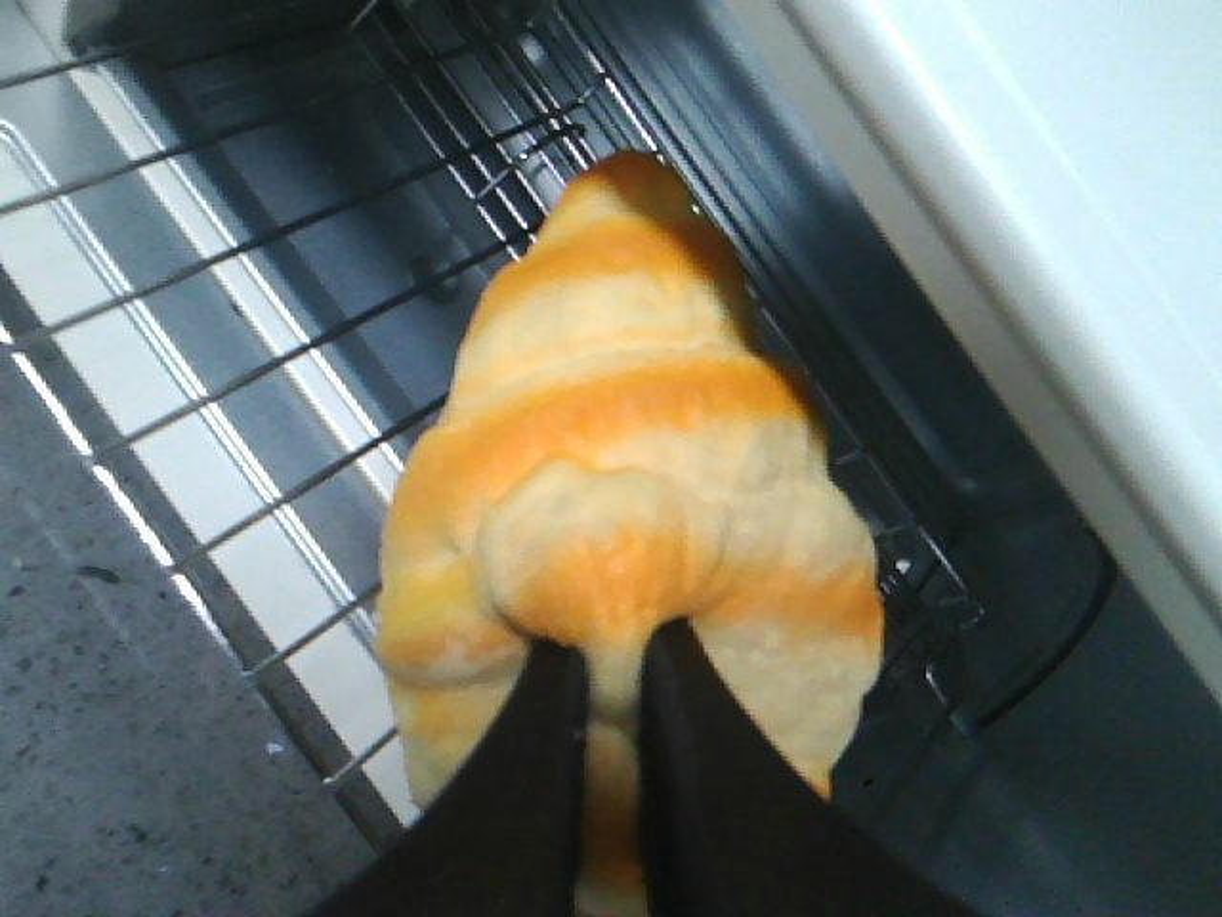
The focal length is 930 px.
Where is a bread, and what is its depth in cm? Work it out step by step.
Pixel: (617, 476)
Edge pixels: (381, 654), (822, 439)
Apparent span = sqrt((822 - 381)^2 + (654 - 439)^2) = 491 px
Physical span ≈ 6.7 cm
Depth = focal length * physical span / apparent span = 930 * 6.7 / 491 = 12.7 cm
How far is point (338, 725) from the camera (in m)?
0.198
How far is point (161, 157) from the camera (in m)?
0.216
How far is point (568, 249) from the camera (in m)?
0.139
